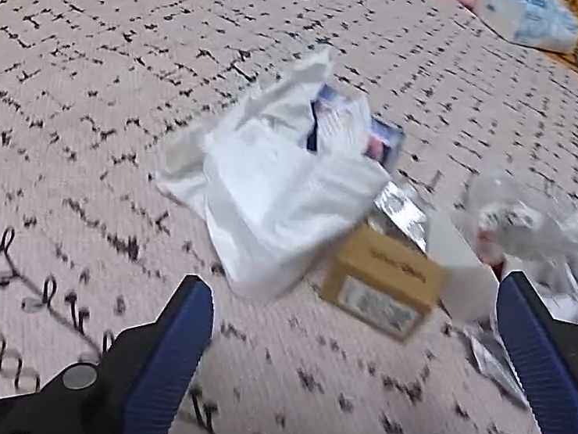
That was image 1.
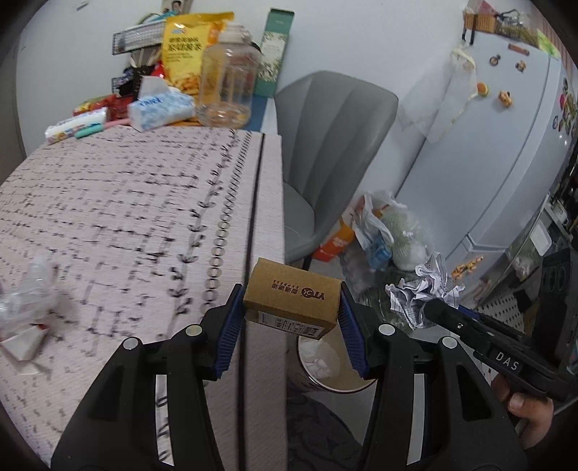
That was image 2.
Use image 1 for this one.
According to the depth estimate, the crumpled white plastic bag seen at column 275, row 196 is 18.7 cm from the camera.
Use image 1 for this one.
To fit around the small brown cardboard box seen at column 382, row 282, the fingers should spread 4.5 cm.
